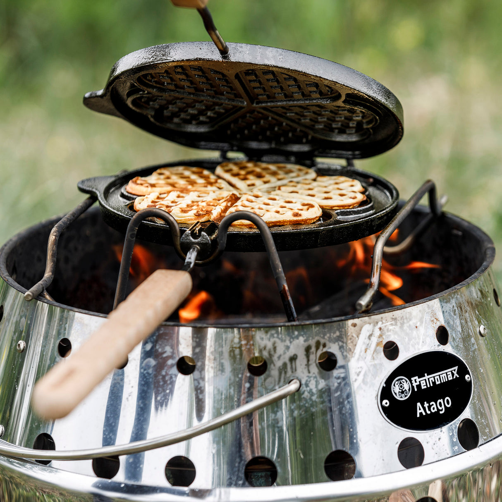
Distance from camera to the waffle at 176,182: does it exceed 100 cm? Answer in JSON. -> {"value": false}
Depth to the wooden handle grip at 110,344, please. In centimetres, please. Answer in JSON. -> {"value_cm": 42.5}
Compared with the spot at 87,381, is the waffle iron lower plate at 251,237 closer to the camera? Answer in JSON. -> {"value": false}
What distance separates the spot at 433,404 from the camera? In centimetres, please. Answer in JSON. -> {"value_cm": 53.2}
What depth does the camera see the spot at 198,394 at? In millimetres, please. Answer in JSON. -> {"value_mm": 508}
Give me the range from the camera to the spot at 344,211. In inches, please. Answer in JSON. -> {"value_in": 24.7}
